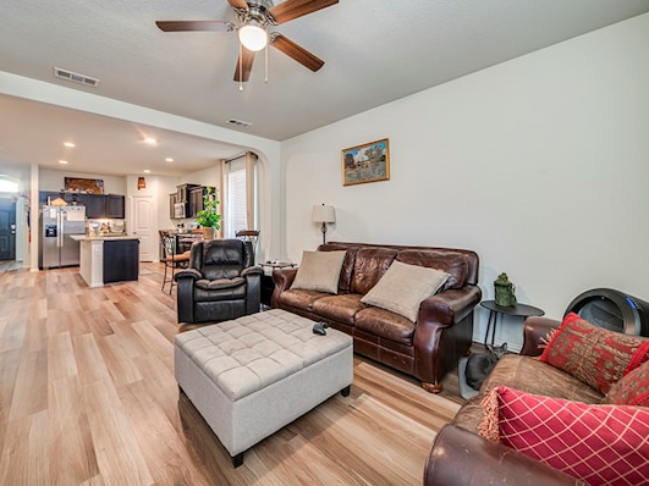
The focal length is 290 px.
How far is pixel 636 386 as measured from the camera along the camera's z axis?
3.17ft

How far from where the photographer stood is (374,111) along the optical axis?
3.70m

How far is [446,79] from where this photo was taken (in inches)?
119

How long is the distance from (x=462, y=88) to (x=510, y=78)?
0.41 meters

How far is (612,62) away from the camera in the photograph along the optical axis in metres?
2.27

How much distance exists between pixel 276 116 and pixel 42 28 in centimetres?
237

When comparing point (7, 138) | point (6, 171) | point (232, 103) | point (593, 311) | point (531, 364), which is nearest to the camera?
point (531, 364)

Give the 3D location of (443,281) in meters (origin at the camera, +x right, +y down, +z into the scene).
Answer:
(0.99, 0.32, 2.51)

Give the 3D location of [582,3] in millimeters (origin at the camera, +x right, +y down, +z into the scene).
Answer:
(1721, -1617, 2007)

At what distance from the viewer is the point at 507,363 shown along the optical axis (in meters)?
1.66

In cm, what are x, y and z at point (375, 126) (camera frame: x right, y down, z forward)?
(64, -149, 370)

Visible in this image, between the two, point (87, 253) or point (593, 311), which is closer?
point (593, 311)

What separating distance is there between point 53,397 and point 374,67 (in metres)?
3.70

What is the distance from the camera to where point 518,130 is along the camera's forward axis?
2.69m

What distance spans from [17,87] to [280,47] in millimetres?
2742

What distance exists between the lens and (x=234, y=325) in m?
2.16

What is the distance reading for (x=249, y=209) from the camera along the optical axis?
17.9ft

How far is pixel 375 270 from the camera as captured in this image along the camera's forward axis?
319cm

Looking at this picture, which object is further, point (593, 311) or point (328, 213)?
point (328, 213)

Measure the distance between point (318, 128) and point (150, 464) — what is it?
421 centimetres

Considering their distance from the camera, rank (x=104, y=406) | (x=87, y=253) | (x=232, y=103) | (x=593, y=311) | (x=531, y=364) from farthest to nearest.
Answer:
1. (x=87, y=253)
2. (x=232, y=103)
3. (x=593, y=311)
4. (x=104, y=406)
5. (x=531, y=364)

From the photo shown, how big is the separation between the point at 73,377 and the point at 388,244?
3.25m

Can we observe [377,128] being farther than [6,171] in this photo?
No
